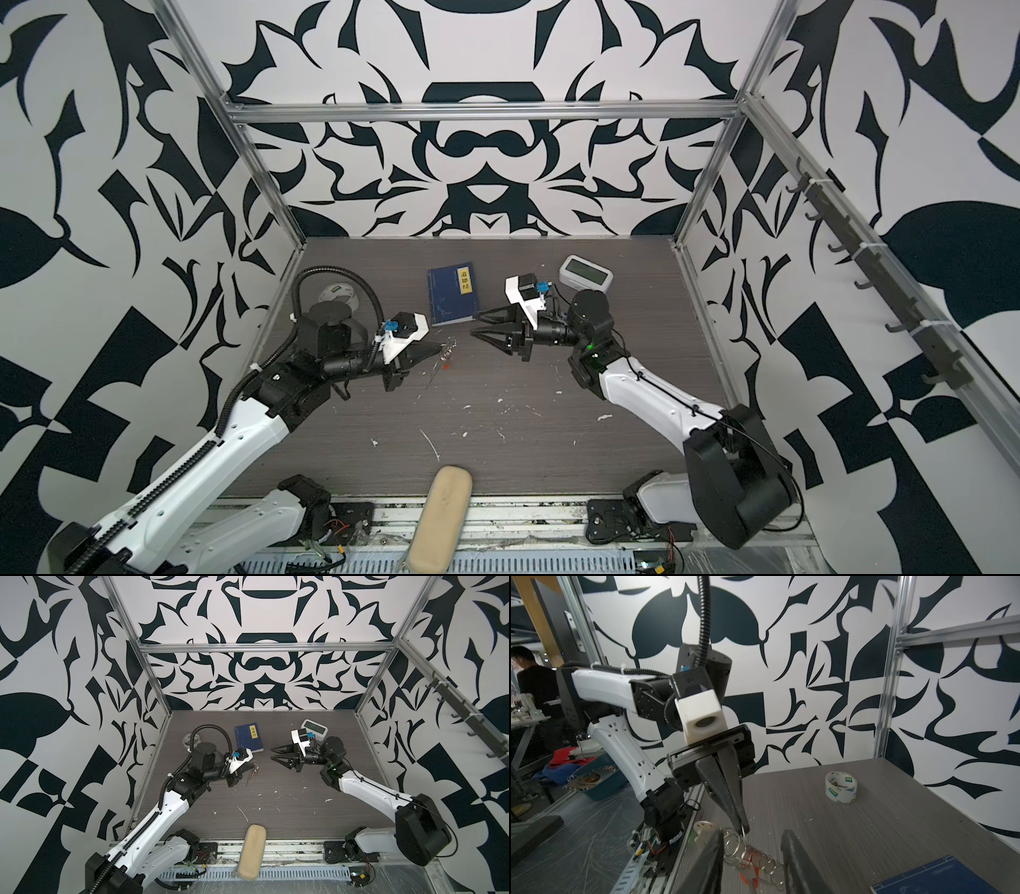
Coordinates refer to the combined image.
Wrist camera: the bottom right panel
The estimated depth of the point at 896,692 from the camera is 0.66 meters.
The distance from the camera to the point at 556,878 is 0.41 meters.
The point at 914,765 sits 0.61 meters from the camera.
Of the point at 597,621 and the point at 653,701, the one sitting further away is the point at 597,621.
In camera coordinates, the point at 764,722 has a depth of 0.72 meters.
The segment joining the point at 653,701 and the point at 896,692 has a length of 0.79 meters.
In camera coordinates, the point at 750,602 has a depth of 0.58 meters.
